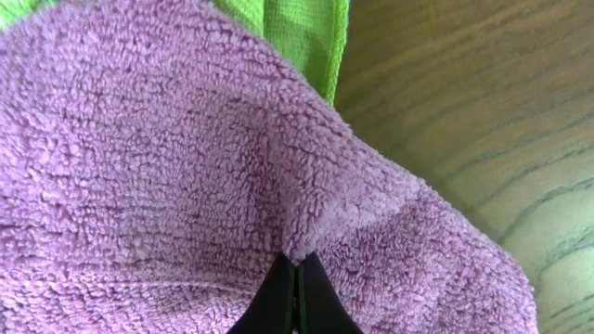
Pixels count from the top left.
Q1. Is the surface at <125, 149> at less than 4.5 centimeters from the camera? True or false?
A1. false

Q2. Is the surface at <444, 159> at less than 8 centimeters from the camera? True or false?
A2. false

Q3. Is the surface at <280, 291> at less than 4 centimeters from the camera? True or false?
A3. false

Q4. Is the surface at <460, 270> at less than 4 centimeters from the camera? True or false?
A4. false

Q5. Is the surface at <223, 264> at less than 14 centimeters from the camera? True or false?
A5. true

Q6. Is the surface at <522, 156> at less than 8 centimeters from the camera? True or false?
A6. false

